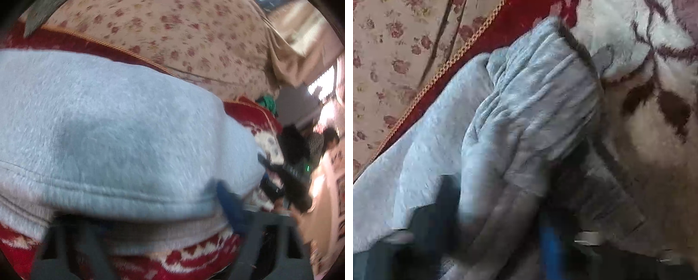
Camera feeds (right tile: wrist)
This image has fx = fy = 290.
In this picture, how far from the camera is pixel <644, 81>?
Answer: 16.4cm
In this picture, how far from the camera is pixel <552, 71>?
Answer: 10.5cm
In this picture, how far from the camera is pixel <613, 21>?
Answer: 19.5cm
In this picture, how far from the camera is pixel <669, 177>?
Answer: 13.2cm
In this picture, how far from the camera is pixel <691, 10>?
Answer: 11.6cm
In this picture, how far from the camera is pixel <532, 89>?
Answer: 10.5cm
